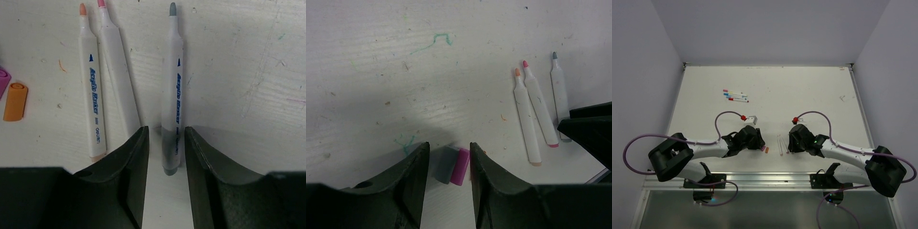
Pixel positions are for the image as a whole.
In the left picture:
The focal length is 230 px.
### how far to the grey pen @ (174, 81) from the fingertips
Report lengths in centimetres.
2.8 cm, roughly.

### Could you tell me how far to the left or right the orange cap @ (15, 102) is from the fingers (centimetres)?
Just about 11.7 cm to the left.

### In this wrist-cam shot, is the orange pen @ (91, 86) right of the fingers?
No

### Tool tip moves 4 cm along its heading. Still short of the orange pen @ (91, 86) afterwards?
No

